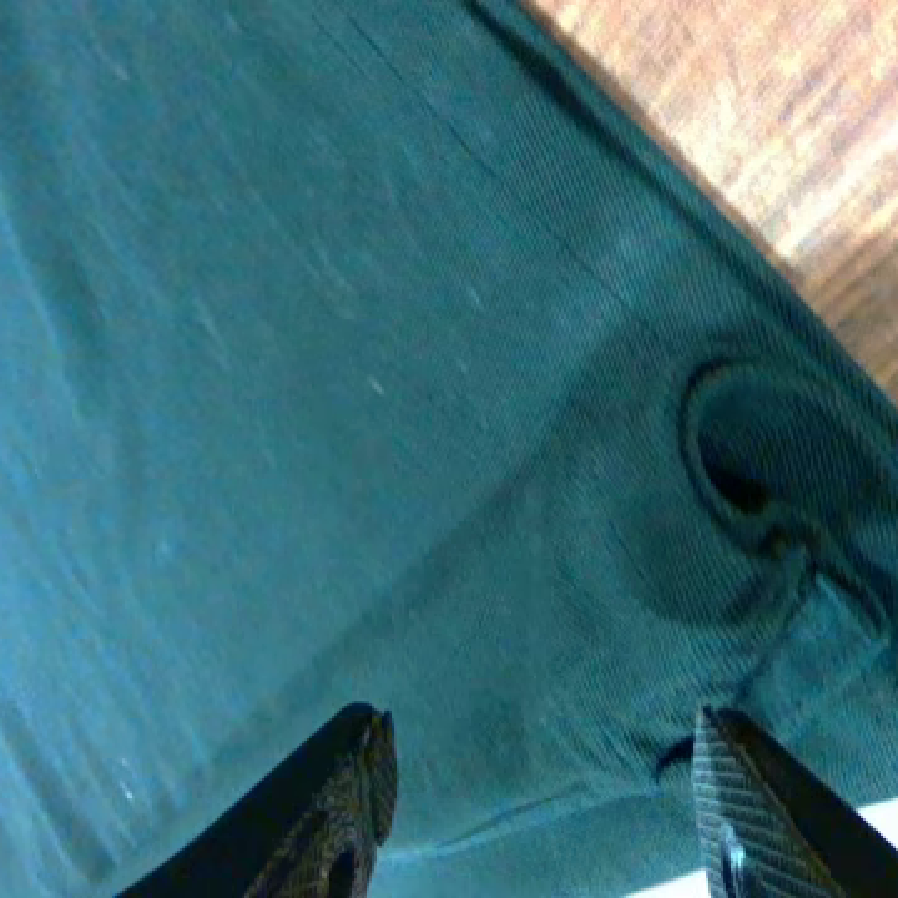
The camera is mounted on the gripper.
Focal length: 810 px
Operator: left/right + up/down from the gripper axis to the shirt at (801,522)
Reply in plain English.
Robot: It needs 37 mm to the right and 14 mm up.
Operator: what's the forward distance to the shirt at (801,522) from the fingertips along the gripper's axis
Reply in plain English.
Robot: Still 28 mm.
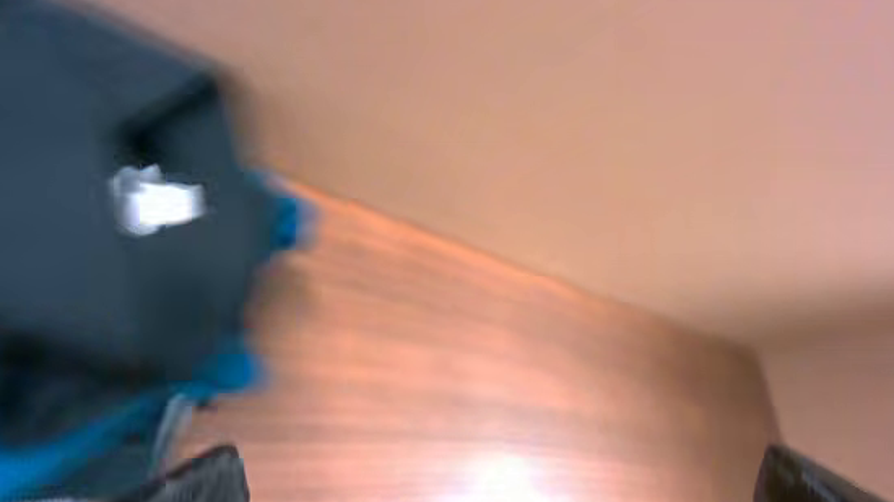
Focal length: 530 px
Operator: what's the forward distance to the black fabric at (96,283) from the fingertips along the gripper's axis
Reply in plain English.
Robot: Still 90 mm.
